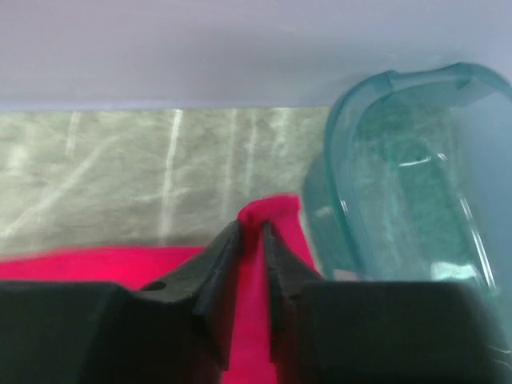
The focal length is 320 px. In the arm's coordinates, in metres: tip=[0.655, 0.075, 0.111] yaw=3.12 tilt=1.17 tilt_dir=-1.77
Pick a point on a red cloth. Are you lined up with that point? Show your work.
Red cloth: pixel (132, 267)
Where the gripper would land, going straight down: (251, 229)
Offset right in the picture ~ -0.052 m
Offset up in the picture ~ -0.017 m
Picture right, in the arm's axes = (cos(yaw), sin(yaw)) = (cos(3.12), sin(3.12)) = (-1.000, 0.022)
Picture up, in the arm's axes = (-sin(yaw), cos(yaw)) = (-0.022, -1.000)
Move = offset right * picture right + offset up * picture up = -0.052 * (-1.000, 0.022) + (-0.017) * (-0.022, -1.000) = (0.052, 0.016) m
Target = tip + move = (0.655, 0.075) + (0.052, 0.016) = (0.707, 0.091) m
Length of the move = sqrt(0.052**2 + 0.016**2) = 0.054 m
Lined up (within 0.02 m)? 0.054 >= 0.02, so no
